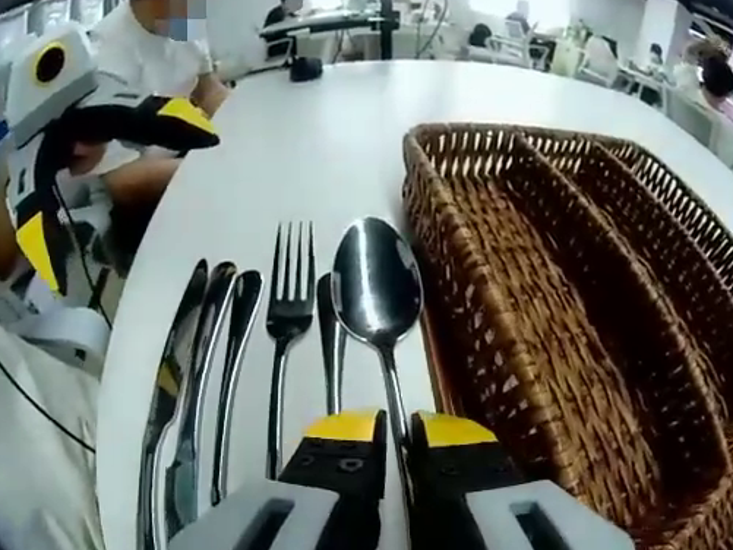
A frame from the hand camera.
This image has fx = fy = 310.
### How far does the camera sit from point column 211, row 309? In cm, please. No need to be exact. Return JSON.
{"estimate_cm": 16}

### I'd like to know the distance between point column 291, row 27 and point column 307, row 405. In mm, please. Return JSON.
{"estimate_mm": 743}

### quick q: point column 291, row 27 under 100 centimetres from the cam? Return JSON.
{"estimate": true}

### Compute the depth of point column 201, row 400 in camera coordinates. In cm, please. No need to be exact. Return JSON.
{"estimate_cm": 13}

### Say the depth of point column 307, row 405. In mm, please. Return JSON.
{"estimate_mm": 128}

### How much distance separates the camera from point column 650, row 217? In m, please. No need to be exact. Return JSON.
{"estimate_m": 0.15}

